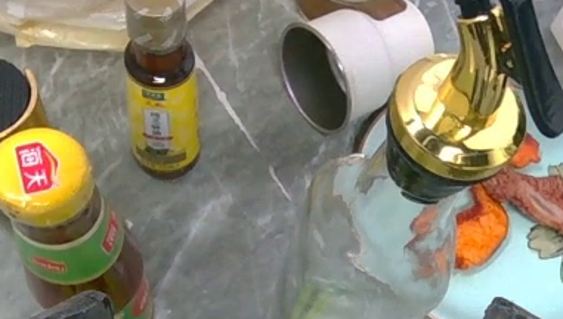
- what depth is the surface at x=548, y=232 at
- Roughly 43.5 centimetres from the viewpoint.
- what depth is the surface at x=470, y=273 at
- Roughly 41.1 centimetres from the viewpoint.
- what depth is the surface at x=80, y=211 at
- Roughly 22.4 centimetres from the viewpoint.
- what depth is the surface at x=430, y=151 at
- Roughly 15.3 centimetres from the viewpoint.
